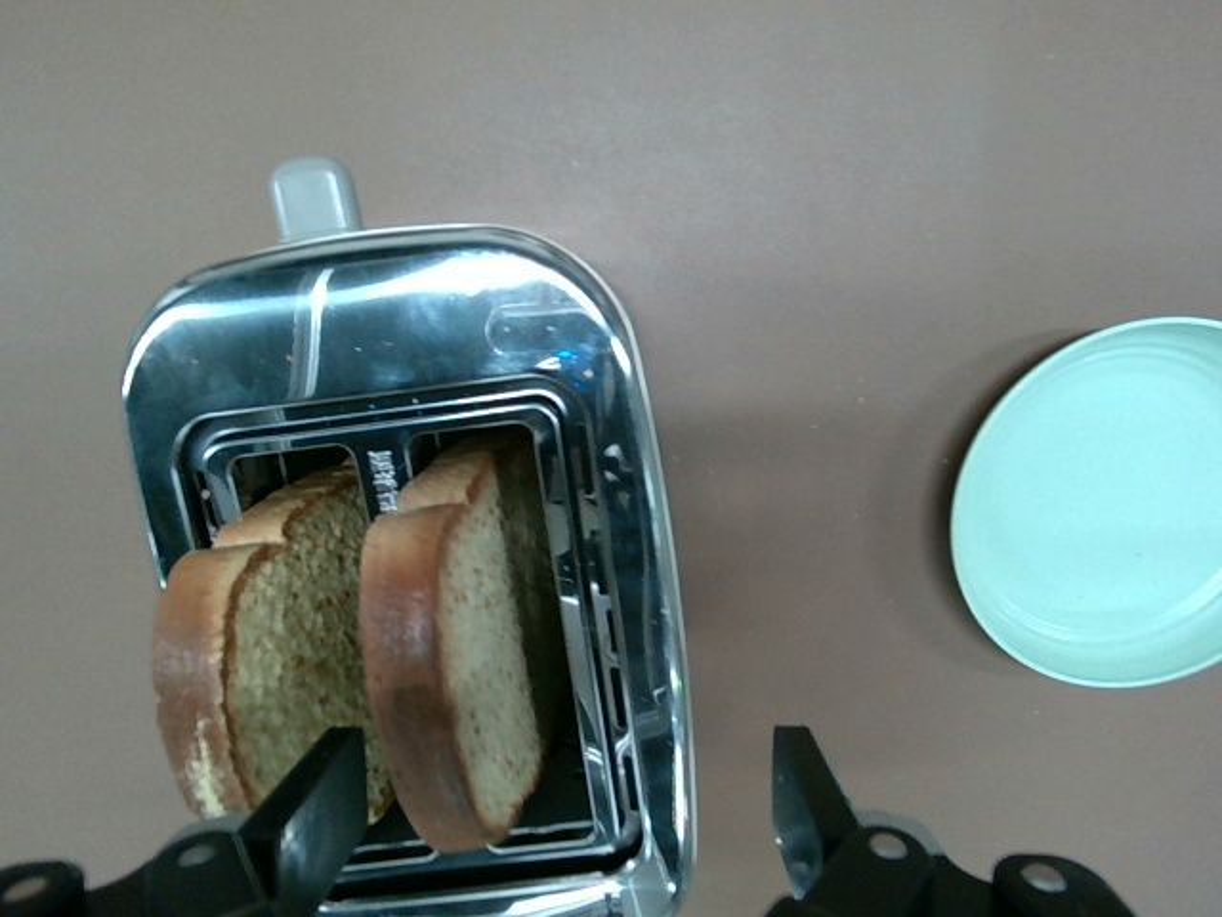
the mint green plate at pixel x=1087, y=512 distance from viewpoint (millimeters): 395
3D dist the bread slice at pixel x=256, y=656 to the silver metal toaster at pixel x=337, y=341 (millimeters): 85
